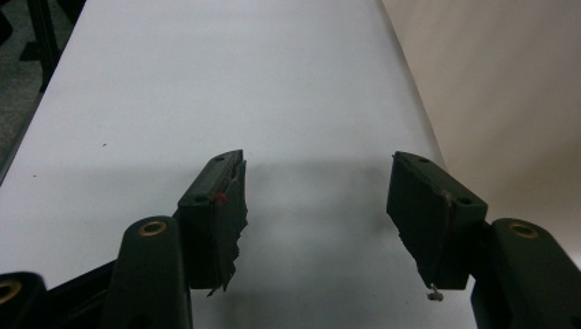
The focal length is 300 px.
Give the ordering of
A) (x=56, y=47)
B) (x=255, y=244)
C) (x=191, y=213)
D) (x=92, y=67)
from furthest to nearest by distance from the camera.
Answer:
1. (x=56, y=47)
2. (x=92, y=67)
3. (x=255, y=244)
4. (x=191, y=213)

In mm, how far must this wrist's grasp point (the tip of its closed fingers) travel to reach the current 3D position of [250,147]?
49

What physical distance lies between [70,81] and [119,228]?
0.10 meters

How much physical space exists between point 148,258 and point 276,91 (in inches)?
5.06

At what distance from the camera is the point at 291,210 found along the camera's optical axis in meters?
0.13

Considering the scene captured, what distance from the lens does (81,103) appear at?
0.16 metres

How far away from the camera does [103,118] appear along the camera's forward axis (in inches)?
5.98

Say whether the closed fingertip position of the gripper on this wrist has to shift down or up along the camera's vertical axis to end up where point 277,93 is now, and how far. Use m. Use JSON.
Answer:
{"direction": "up", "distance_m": 0.046}

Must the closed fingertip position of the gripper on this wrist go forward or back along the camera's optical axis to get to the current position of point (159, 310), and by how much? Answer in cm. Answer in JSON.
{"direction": "back", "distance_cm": 6.7}

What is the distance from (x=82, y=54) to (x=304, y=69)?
0.432 feet

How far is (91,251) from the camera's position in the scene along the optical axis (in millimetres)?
114

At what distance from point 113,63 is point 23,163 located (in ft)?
0.23

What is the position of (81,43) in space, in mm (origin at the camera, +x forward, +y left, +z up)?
(178, 126, 73)

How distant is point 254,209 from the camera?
5.15 inches

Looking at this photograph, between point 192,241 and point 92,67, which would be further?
point 92,67

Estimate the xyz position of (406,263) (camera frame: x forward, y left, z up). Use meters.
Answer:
(0.123, -0.049, -0.042)

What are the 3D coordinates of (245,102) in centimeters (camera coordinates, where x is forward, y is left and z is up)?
(16.4, 2.4, 3.4)

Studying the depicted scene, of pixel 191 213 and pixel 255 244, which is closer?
pixel 191 213

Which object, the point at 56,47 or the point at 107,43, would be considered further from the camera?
the point at 56,47

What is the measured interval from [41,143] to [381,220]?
0.17 m

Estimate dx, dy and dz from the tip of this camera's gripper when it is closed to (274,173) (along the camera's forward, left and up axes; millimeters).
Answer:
(29, 18, 2)

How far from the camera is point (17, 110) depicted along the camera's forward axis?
992mm

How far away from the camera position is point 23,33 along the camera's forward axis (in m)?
1.17

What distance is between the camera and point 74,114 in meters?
0.15

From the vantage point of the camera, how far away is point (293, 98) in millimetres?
167

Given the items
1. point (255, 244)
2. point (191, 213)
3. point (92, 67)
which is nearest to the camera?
point (191, 213)

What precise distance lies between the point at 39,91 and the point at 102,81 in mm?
1189
